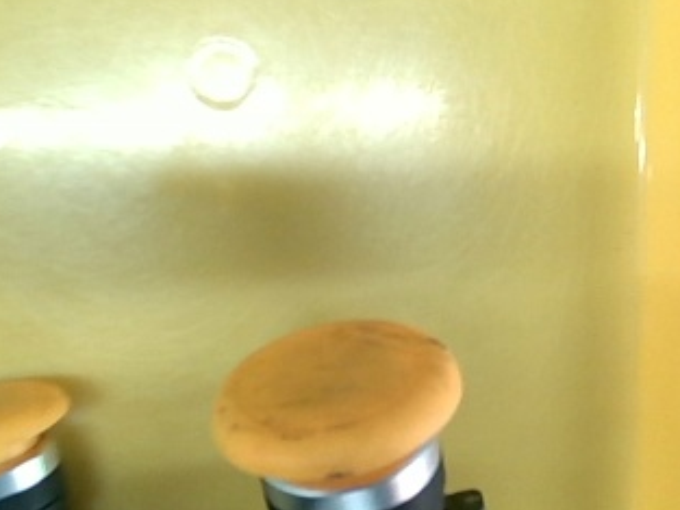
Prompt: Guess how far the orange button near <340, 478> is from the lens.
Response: 12.7 cm

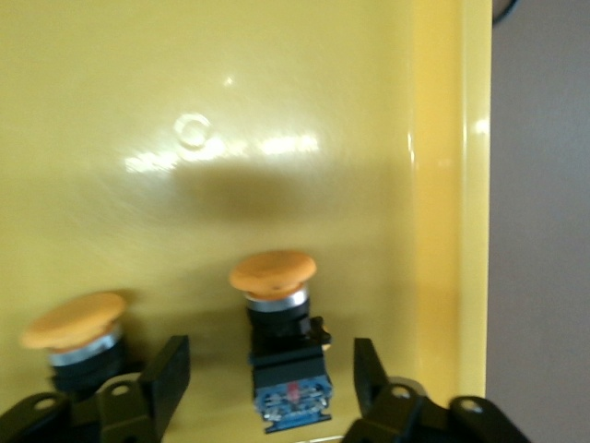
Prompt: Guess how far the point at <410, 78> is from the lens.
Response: 17.6 cm

